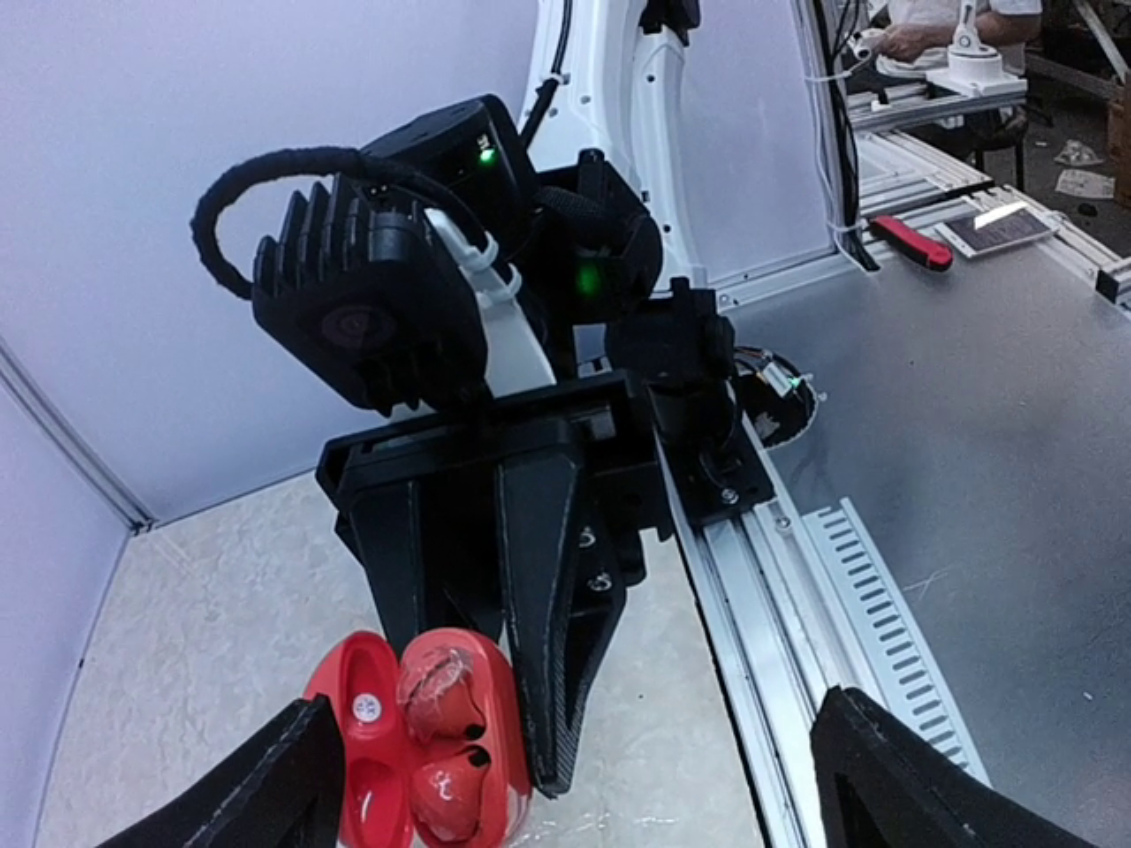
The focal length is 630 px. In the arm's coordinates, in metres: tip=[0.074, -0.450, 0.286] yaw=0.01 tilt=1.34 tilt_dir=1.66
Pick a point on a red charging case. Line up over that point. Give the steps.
Red charging case: pixel (430, 778)
Spot straight below the gripper: below the picture
Gap right in the picture: about -0.029 m
Gap up in the picture: about -0.005 m (measured in the arm's xy plane; from this camera angle, the point appears above the landing spot)
Picture right, in the arm's axes = (cos(yaw), sin(yaw)) = (cos(0.01), sin(0.01)) = (1.000, 0.010)
Picture up, in the arm's axes = (-sin(yaw), cos(yaw)) = (-0.010, 1.000)
Move = gap right * picture right + gap up * picture up = -0.029 * (1.000, 0.010) + (-0.005) * (-0.010, 1.000) = (-0.029, -0.005) m
Target = tip + move = (0.074, -0.450) + (-0.029, -0.005) = (0.045, -0.455) m
Length of the move = sqrt((-0.029)^2 + (-0.005)^2) = 0.029 m
Lined up before the move (within 0.02 m)? 0.029 >= 0.02, so no
